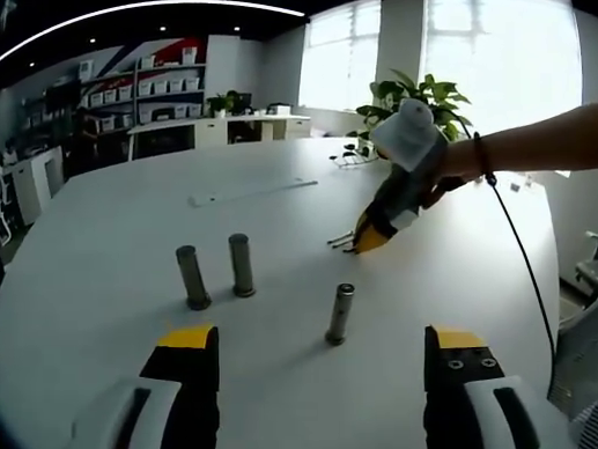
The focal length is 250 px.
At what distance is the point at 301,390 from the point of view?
0.157 metres

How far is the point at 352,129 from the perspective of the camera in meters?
3.362

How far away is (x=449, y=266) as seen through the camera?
0.992ft

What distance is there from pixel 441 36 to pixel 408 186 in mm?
2848

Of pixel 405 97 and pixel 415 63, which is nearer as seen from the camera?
pixel 405 97

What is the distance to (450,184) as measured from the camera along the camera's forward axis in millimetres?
256

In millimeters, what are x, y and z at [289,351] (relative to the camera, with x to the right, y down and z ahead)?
(-9, 108, 190)

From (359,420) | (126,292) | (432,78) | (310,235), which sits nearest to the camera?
(359,420)

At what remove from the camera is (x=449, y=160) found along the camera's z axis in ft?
0.750

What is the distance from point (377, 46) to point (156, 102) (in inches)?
171.41

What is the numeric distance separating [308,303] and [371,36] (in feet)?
12.262

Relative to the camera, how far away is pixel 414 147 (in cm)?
22.6

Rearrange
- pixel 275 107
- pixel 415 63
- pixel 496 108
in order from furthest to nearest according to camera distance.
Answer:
pixel 275 107 > pixel 415 63 > pixel 496 108

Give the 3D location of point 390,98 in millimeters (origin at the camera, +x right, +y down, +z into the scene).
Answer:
(334, -470, 781)

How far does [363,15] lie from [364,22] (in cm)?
14.5

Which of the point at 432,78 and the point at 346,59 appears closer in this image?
the point at 432,78

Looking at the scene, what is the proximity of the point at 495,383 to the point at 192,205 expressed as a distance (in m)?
0.485

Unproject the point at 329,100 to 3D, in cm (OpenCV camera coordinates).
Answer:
(47.1, -204.8, 364.3)

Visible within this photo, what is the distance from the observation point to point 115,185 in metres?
0.536

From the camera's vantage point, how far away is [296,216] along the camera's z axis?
418 millimetres

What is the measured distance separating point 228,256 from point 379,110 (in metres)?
0.674

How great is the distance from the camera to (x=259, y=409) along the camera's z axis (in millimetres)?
140
